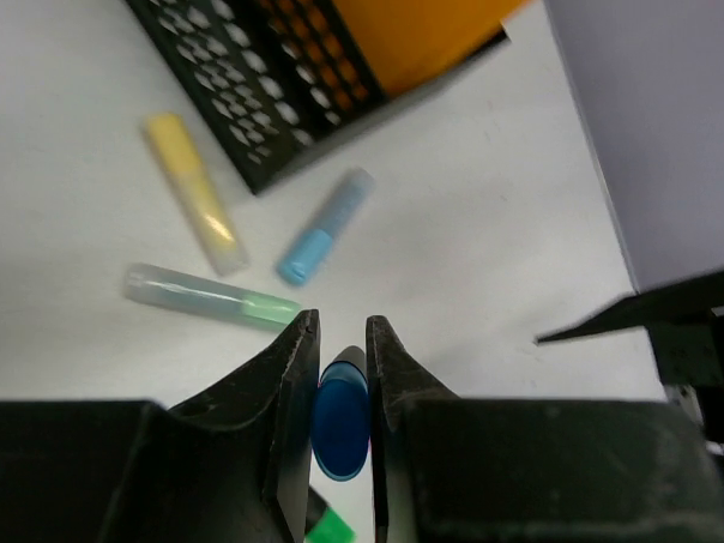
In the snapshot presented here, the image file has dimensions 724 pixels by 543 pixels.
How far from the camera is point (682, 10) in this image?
55.7cm

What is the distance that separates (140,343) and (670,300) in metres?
0.32

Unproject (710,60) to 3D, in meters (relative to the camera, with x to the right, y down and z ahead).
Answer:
(0.409, -0.248, 0.547)

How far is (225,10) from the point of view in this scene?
370 millimetres

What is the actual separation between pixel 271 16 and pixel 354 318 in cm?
24.7

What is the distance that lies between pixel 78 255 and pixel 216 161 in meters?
0.12

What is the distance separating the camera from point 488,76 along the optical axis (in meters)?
0.53

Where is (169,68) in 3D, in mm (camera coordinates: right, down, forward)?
(-141, -148, 341)

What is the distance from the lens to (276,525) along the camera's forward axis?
0.07 m

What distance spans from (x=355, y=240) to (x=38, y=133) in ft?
0.76

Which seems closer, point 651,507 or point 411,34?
point 651,507

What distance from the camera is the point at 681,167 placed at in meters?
0.59

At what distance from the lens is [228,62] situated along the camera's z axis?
329 millimetres

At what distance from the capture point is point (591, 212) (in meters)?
0.58

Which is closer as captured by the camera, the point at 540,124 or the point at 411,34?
the point at 411,34

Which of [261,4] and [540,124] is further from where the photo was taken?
[540,124]

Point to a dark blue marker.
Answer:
(341, 417)

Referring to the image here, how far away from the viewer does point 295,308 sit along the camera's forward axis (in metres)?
0.34
